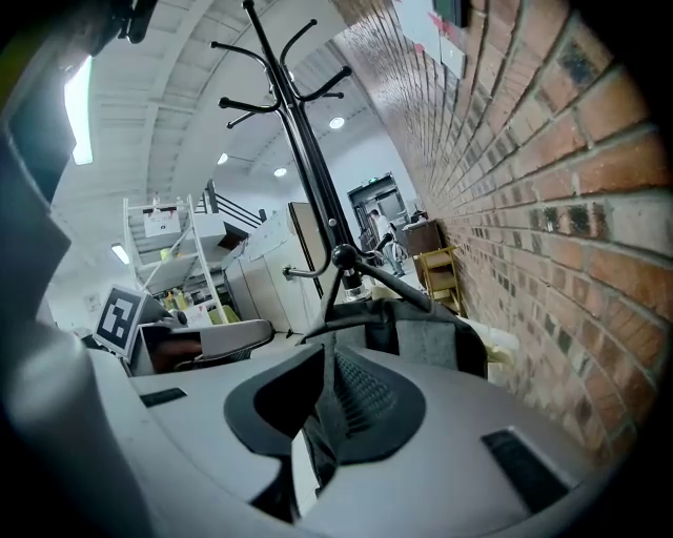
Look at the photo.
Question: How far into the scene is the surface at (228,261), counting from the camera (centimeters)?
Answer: ~299.1 cm

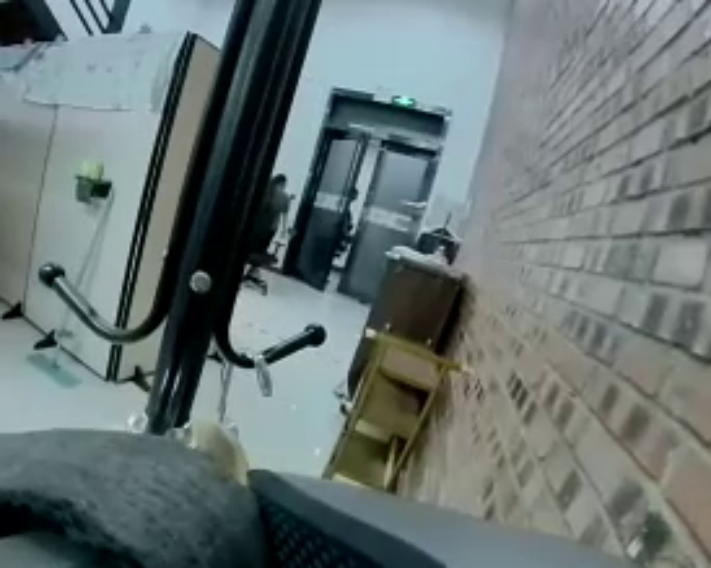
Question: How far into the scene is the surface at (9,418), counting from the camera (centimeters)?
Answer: ~114.3 cm

